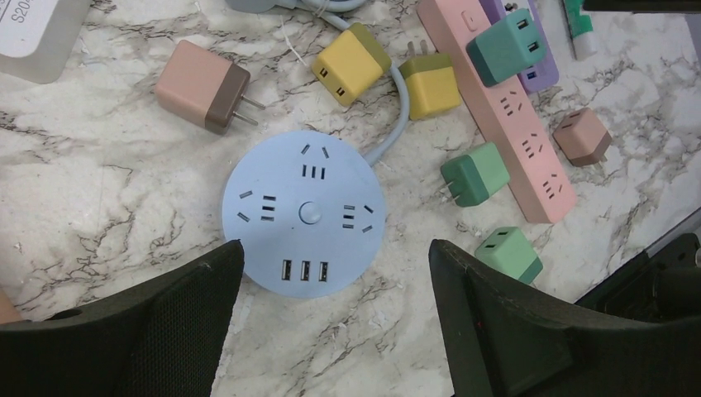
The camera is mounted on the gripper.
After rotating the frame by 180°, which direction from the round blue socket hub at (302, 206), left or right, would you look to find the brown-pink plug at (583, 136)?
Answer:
left
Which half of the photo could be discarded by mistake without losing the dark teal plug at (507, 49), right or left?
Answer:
left
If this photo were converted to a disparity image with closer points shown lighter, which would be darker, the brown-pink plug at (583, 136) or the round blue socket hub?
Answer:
the brown-pink plug
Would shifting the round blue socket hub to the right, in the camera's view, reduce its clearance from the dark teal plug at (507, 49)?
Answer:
yes
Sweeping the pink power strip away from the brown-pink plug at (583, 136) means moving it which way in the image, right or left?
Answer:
left
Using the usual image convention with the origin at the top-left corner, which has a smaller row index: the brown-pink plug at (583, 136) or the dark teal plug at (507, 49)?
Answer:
the dark teal plug
